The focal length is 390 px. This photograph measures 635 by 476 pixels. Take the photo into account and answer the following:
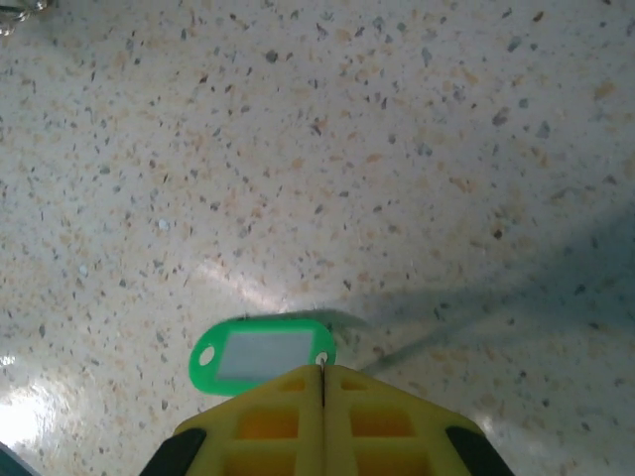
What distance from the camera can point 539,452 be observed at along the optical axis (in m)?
0.096

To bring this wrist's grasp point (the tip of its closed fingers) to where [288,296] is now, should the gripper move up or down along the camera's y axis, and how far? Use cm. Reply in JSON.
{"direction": "up", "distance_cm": 1.9}

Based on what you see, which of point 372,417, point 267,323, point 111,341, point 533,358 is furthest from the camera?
point 111,341

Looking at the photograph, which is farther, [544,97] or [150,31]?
[150,31]

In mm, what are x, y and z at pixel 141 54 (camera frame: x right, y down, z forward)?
(-56, -60, 122)

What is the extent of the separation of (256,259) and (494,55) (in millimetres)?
82

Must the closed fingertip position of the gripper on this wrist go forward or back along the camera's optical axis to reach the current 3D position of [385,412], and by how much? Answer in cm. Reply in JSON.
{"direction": "back", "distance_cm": 2.2}

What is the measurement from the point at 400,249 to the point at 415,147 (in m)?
0.026

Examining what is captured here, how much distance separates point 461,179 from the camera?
95 millimetres

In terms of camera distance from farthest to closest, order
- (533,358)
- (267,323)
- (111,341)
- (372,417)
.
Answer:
(111,341)
(267,323)
(533,358)
(372,417)

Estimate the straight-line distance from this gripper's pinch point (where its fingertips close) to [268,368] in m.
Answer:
0.023

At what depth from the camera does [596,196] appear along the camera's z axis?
0.282 feet

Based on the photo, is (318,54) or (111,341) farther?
(111,341)

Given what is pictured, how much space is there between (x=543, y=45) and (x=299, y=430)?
95mm

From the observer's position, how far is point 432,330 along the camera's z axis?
10.2 cm

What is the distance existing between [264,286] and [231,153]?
41 millimetres

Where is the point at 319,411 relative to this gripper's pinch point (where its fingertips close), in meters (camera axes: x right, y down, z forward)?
(-0.001, -0.004, -0.024)

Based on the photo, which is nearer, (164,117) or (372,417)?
(372,417)

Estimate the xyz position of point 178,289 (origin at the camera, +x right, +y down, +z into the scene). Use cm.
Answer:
(-4.6, 1.6, 12.8)

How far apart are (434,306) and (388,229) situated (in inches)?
0.92

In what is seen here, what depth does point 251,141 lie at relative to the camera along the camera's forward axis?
0.370 ft

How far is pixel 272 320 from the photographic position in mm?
117

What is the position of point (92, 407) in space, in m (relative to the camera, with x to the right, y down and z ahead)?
(-0.087, 0.063, 0.147)

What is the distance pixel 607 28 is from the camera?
8.2cm

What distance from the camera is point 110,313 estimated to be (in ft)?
0.455

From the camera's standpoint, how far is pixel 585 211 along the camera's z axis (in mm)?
87

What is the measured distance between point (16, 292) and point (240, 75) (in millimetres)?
128
